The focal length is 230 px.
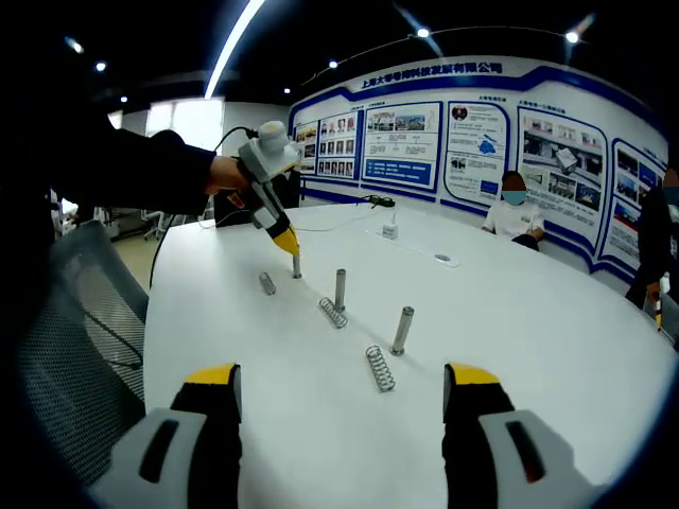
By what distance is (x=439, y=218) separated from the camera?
98.6 centimetres

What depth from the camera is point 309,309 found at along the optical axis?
29.2cm

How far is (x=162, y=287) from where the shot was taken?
0.961ft

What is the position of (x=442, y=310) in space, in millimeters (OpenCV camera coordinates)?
(149, 71, 305)

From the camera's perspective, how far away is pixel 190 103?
2768mm

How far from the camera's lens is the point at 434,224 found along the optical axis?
86.8 centimetres

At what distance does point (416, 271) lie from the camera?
42.3 cm

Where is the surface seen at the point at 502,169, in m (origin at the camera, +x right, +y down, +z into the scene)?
(1.450, -0.850, 1.520)

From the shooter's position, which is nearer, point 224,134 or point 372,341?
point 372,341

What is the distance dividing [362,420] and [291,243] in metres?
0.250

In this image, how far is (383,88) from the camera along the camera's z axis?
2.246 m

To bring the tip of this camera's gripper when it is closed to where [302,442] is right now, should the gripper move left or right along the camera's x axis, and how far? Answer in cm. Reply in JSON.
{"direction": "left", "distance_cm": 3.4}

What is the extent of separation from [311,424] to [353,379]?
0.208 feet

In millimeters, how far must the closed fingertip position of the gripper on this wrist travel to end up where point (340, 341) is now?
117

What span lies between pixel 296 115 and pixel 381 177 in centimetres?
280.1

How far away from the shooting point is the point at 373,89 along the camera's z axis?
2357 mm

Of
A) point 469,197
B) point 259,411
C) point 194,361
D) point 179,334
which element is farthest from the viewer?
point 469,197

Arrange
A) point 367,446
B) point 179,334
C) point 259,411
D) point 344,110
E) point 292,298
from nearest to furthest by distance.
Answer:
point 367,446, point 259,411, point 179,334, point 292,298, point 344,110

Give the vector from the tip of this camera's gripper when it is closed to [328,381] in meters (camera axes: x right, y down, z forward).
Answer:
(-0.018, 0.049, 0.062)

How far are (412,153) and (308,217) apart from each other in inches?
80.41

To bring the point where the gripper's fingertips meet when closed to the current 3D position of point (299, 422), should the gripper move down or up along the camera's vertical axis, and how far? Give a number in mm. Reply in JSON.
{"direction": "down", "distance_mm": 66}

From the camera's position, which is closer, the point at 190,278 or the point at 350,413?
the point at 350,413

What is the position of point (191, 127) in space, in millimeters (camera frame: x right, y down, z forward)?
(-2958, -2635, 3019)

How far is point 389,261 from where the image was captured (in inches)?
18.33

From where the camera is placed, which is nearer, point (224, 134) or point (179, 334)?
point (179, 334)

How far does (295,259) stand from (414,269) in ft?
0.762

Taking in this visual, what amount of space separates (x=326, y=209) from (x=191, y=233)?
56.6cm
